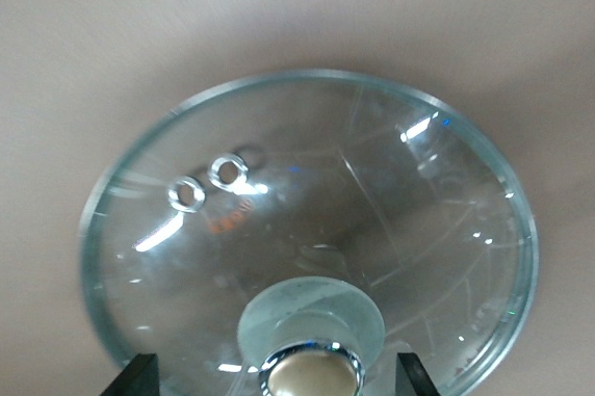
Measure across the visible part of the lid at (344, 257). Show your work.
Physical size: about 23.2 cm
Opposite edges: (82, 257), (537, 257)
Size in the image = 537 - 82 = 455 px
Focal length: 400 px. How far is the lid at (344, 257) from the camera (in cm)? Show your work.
Distance from the camera = focal length * physical size / size in the image = 400 * 23.2 / 455 = 20.4 cm
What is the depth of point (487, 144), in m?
0.181
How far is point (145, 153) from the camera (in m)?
0.180
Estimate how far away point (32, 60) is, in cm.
16.2
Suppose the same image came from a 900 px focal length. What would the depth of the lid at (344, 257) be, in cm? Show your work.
Distance from the camera = focal length * physical size / size in the image = 900 * 23.2 / 455 = 45.9 cm
